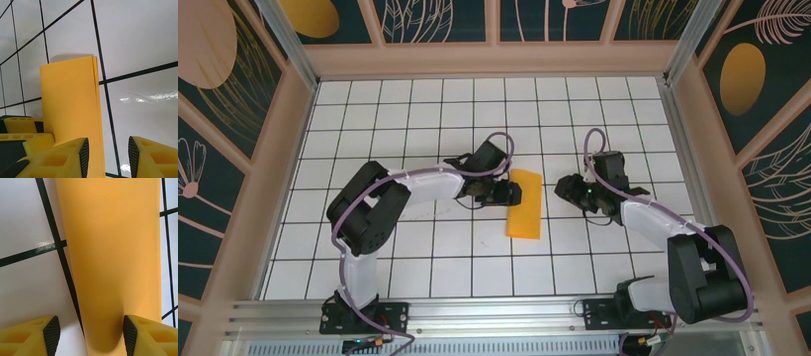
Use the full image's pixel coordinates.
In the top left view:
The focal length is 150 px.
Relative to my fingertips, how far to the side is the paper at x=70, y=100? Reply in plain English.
Relative to the jaws, the side-to-side position of the paper at x=70, y=100 is 0.045 m to the left.
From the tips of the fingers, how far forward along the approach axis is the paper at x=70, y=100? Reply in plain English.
Counting only the direction the gripper points, the paper at x=70, y=100 is ahead of the jaw tips by 0.087 m.
